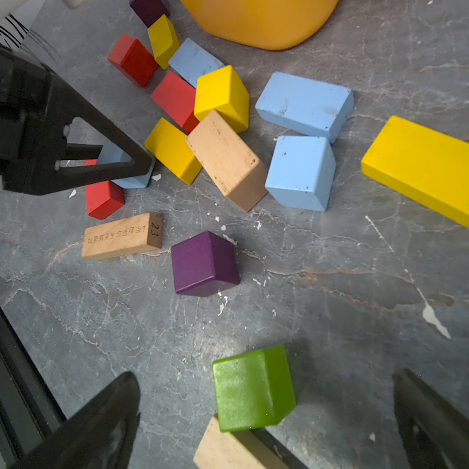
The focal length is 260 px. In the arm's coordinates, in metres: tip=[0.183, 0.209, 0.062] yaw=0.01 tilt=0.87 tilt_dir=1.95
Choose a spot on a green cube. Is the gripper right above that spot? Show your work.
Green cube: pixel (253, 388)
Spot straight below the gripper: (306, 364)
Offset right in the picture ≈ -0.017 m
Offset up in the picture ≈ -0.007 m
Picture right, in the arm's axes = (cos(yaw), sin(yaw)) = (cos(0.01), sin(0.01)) = (1.000, 0.010)
Picture up, in the arm's axes = (-sin(yaw), cos(yaw)) = (-0.010, 1.000)
Move = offset right × picture right + offset up × picture up = -0.017 × (1.000, 0.010) + (-0.007) × (-0.010, 1.000) = (-0.017, -0.007) m
Target = tip + move = (0.183, 0.209) + (-0.017, -0.007) = (0.166, 0.202) m
Length of the move = √((-0.017)² + (-0.007)²) = 0.018 m
Lined up (within 0.02 m)? 0.018 < 0.02, so yes
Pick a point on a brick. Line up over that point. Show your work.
Brick: pixel (304, 106)
Spot straight below the gripper: (306, 364)
Offset right in the picture ≈ 0.010 m
Offset up in the picture ≈ 0.143 m
Picture right, in the arm's axes = (cos(yaw), sin(yaw)) = (cos(0.01), sin(0.01)) = (1.000, 0.010)
Picture up, in the arm's axes = (-sin(yaw), cos(yaw)) = (-0.010, 1.000)
Move = offset right × picture right + offset up × picture up = 0.010 × (1.000, 0.010) + 0.143 × (-0.010, 1.000) = (0.009, 0.143) m
Target = tip + move = (0.183, 0.209) + (0.009, 0.143) = (0.192, 0.352) m
Length of the move = √(0.009² + 0.143²) = 0.143 m
Lined up before the move (within 0.02 m)? 0.143 ≥ 0.02, so no
